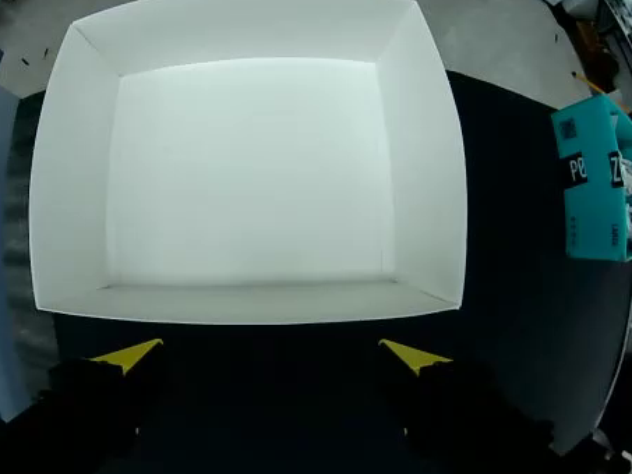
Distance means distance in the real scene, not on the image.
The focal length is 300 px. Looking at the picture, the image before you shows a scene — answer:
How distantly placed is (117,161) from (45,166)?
0.131 m

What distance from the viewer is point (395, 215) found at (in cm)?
36.3

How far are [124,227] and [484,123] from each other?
21.54 inches

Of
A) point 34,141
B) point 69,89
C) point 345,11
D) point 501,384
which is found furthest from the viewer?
point 501,384

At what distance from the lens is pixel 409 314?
8.63 inches

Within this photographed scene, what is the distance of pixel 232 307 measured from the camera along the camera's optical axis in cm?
24.6

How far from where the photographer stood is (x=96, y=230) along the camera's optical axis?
0.929ft

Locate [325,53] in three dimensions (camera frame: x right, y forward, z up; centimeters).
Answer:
(2.1, 34.0, 24.4)

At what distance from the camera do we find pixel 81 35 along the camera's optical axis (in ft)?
0.628

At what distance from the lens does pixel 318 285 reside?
352mm

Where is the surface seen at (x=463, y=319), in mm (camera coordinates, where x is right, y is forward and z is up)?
(223, 388, -121)

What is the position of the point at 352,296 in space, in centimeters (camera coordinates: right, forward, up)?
(3.7, 28.9, -5.9)

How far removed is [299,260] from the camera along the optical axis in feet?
1.140

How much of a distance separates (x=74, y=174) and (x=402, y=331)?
0.442 meters

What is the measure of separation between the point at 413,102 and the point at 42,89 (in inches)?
21.42

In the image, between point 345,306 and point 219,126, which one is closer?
point 345,306

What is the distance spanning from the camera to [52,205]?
0.642 feet

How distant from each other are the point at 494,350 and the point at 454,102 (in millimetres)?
392

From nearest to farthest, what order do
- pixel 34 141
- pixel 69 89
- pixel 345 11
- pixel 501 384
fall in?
pixel 69 89 → pixel 345 11 → pixel 34 141 → pixel 501 384

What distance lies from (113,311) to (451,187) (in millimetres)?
310

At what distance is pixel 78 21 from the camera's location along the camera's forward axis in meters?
0.171

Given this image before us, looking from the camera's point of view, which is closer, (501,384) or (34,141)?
(34,141)

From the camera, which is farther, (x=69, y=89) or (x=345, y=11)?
(x=345, y=11)
